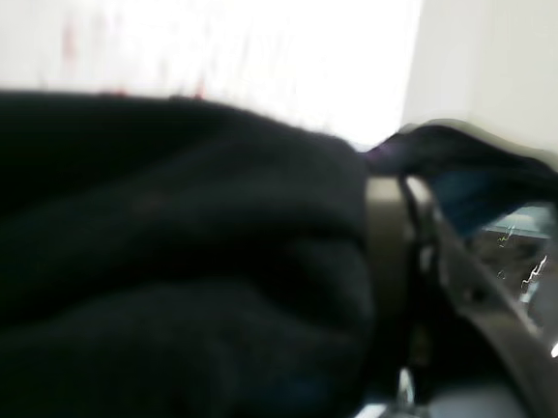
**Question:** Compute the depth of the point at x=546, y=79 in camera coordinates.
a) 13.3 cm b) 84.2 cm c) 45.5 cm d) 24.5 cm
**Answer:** b

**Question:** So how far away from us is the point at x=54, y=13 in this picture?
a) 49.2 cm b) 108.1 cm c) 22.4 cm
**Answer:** c

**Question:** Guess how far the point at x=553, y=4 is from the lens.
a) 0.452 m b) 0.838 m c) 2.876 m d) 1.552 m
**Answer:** b

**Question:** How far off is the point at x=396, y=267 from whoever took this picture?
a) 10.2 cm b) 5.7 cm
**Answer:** a

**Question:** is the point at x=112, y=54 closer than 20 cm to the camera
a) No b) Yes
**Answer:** a

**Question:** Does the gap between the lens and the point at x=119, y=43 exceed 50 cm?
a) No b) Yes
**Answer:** a

